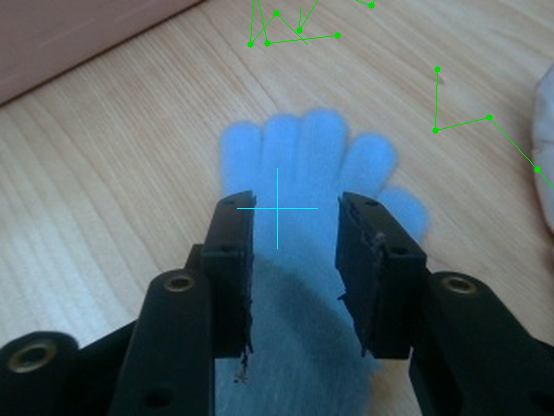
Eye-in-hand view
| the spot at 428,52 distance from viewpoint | 192 millimetres |
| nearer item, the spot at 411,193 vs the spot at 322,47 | The spot at 411,193 |
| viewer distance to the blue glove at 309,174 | 157 millimetres |
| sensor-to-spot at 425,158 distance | 166 millimetres |
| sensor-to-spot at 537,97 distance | 152 millimetres |
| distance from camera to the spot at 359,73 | 186 millimetres |
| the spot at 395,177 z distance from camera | 162 millimetres |
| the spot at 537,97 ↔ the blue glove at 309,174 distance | 94 millimetres |
